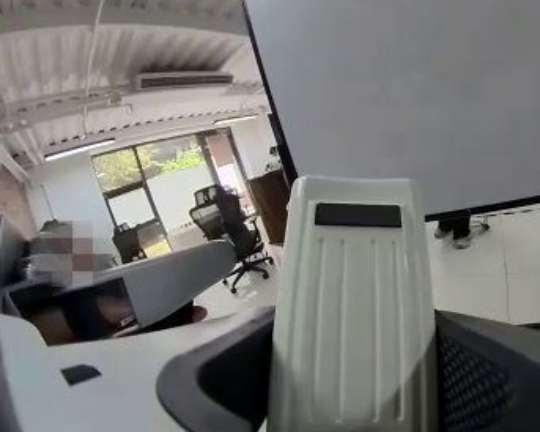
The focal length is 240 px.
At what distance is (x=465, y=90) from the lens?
32.8cm

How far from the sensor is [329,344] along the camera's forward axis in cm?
7.3

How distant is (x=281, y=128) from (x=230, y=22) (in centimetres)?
269.5

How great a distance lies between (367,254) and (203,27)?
122.07 inches

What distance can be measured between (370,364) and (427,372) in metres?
0.020

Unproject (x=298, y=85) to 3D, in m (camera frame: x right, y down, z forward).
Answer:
(0.062, -0.361, 0.610)

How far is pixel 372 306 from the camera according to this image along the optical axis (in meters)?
0.070

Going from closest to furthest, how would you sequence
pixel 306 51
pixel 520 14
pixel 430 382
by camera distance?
pixel 430 382 → pixel 520 14 → pixel 306 51

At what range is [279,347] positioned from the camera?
0.265 ft

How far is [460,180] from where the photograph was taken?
406mm

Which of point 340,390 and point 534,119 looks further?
point 534,119

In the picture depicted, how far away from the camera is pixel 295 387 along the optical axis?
74 mm

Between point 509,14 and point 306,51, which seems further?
point 306,51

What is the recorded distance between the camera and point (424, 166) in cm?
45.4

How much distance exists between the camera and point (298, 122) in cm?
65.6

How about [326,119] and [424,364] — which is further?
[326,119]

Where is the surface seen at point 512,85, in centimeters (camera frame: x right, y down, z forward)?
(45.4, -25.2, 25.5)

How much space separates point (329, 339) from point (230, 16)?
3359mm

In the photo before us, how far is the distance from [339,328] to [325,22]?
67.7cm

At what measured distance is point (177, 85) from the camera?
312.3cm

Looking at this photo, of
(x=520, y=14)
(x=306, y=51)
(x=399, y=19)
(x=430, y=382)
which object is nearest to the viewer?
(x=430, y=382)

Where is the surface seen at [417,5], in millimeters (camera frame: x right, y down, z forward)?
(280, -455, 320)

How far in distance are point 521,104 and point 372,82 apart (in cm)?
34.3
